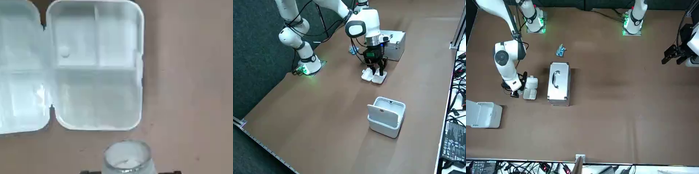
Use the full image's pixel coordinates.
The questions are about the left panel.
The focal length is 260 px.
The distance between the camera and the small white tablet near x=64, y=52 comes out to 220 mm.
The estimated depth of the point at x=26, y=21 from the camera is 209 mm.
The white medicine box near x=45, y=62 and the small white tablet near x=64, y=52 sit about 18 mm from each other.
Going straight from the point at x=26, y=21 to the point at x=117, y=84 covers 85 mm.
